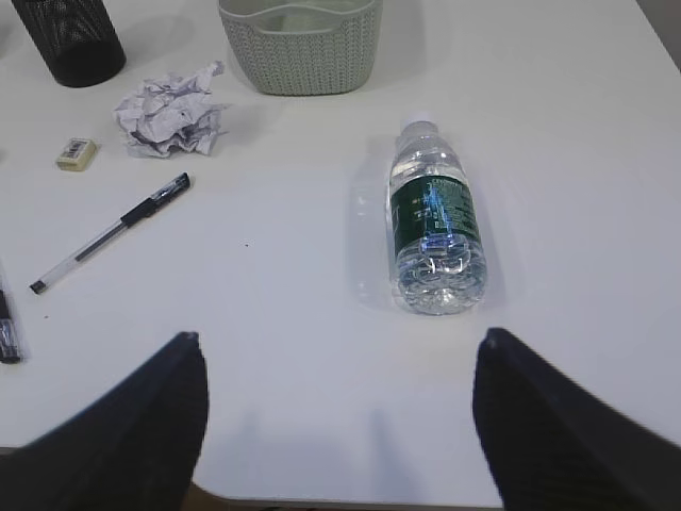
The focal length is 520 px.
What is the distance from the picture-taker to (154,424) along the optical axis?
0.294ft

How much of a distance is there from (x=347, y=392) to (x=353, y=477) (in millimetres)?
51

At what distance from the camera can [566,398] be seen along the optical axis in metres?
0.086

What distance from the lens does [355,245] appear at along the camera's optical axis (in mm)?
413

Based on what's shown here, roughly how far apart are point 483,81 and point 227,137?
262 mm

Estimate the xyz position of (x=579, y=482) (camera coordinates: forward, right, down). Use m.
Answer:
(0.073, 0.033, 0.034)

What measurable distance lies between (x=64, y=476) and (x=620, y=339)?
1.188 feet

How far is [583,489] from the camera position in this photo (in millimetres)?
71

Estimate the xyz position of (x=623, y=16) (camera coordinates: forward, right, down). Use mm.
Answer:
(584, 311, -243)

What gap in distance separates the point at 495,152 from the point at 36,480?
0.449 metres

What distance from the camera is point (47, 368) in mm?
364

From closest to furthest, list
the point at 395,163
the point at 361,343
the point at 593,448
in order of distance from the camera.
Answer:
the point at 593,448 → the point at 361,343 → the point at 395,163

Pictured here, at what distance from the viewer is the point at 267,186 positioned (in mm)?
458

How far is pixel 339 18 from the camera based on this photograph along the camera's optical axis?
0.454 meters

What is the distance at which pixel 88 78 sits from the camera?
55.9 cm

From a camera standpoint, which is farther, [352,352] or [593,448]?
[352,352]

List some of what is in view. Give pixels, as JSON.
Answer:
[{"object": "water bottle", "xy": [434, 228]}]

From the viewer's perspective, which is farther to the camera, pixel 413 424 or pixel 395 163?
pixel 395 163
